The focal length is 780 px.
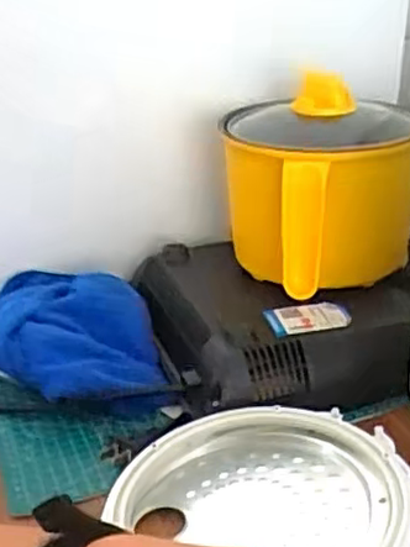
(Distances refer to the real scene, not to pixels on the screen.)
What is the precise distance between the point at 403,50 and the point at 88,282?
16.56 inches

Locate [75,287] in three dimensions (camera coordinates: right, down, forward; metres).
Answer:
(-0.108, 0.014, 0.684)

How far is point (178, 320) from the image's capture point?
657 mm

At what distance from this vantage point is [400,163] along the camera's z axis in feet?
2.02

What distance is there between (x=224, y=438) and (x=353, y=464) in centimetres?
9.5

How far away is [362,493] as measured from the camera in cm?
48.1

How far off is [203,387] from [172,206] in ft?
0.74

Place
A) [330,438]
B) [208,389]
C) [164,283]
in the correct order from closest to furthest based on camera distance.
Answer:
[330,438] → [208,389] → [164,283]

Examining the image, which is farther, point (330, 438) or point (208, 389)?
point (208, 389)

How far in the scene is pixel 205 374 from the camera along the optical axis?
59.3cm

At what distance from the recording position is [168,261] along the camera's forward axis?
29.30 inches

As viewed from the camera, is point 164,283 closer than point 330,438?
No

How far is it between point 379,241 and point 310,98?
0.412 feet

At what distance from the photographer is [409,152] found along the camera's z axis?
616 mm

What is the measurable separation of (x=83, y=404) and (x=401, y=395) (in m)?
0.25

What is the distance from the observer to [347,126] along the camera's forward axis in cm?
66.1

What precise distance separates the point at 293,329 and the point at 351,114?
0.594 feet

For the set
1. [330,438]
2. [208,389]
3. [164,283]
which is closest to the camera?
[330,438]

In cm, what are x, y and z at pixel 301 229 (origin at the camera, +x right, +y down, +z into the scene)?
(7.7, -3.3, 62.5)

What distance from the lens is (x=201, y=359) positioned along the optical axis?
1.976 ft

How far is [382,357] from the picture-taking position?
2.001 ft

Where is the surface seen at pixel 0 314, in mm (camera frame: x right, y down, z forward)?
(-171, 37, 680)

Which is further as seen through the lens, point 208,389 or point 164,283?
point 164,283
